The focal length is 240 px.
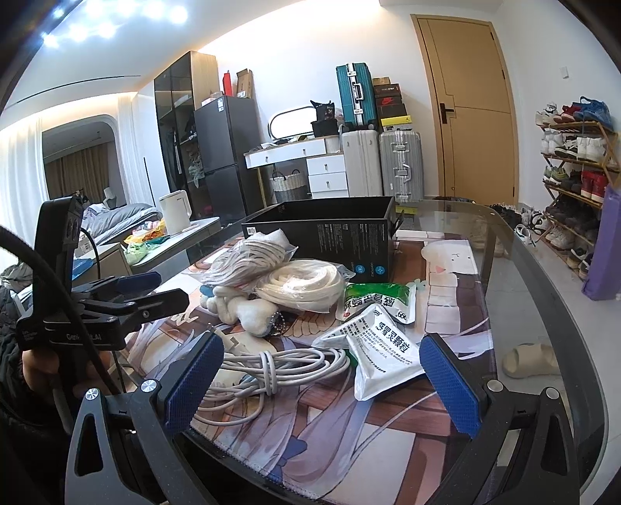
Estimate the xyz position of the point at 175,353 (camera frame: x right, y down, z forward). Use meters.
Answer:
(-0.143, 0.082, 0.190)

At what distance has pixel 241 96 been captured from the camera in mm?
2124

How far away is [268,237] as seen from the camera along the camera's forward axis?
255mm

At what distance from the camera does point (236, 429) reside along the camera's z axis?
122mm

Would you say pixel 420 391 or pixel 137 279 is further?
pixel 137 279

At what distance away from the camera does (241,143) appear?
7.071ft

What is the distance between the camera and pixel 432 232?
382 millimetres

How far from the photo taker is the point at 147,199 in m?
2.803

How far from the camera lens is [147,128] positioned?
7.440 ft

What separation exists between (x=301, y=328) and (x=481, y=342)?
0.519 feet

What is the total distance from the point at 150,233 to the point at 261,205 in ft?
5.080

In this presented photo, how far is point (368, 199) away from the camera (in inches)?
13.05

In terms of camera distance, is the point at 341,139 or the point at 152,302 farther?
the point at 341,139

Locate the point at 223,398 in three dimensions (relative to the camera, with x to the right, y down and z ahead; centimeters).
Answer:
(-7.0, 9.2, 14.1)

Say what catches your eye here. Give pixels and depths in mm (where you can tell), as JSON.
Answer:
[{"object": "open black box", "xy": [330, 232], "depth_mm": 248}, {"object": "white sachet", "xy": [384, 349], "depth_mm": 163}, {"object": "cream cord coil", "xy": [303, 285]}, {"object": "green sachet", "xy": [380, 299], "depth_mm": 205}, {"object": "printed desk mat", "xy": [388, 427], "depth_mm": 115}, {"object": "glass table", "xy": [524, 272]}]

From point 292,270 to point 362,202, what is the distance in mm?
173

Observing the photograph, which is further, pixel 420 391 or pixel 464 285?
pixel 464 285

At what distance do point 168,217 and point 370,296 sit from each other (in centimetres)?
126.3
